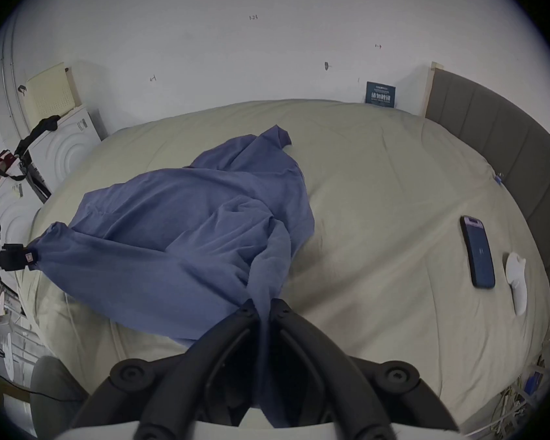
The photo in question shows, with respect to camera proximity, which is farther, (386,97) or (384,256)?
(386,97)

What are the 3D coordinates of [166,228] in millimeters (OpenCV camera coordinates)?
(-157, 13, 239)

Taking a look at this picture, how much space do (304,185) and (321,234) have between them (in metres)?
0.085

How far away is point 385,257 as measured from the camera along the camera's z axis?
0.748ft

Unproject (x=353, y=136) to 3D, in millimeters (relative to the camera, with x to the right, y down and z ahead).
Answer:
(221, -233, 457)

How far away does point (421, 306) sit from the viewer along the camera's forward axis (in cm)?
17.7

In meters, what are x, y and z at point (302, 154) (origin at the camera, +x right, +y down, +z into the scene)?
(0.063, -0.148, 0.399)

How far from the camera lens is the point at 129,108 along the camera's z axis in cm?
84.6

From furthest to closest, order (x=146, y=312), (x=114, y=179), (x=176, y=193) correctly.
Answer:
(x=114, y=179), (x=176, y=193), (x=146, y=312)

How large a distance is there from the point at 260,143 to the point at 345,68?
80.8 cm

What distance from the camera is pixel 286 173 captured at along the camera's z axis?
304mm

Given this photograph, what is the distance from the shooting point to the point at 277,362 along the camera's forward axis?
7.5cm

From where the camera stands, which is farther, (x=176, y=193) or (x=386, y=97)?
(x=386, y=97)

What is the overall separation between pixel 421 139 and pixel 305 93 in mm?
627

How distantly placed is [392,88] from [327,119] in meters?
0.620

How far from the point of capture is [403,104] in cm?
75.7

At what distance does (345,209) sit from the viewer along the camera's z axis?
0.940 ft

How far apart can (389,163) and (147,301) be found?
51.0cm

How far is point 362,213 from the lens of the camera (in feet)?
0.916

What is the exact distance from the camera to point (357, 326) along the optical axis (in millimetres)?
177

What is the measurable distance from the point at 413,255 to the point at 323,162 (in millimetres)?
250

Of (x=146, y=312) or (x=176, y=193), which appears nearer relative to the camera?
(x=146, y=312)

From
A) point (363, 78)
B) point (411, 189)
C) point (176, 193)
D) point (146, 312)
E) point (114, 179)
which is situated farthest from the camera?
point (363, 78)
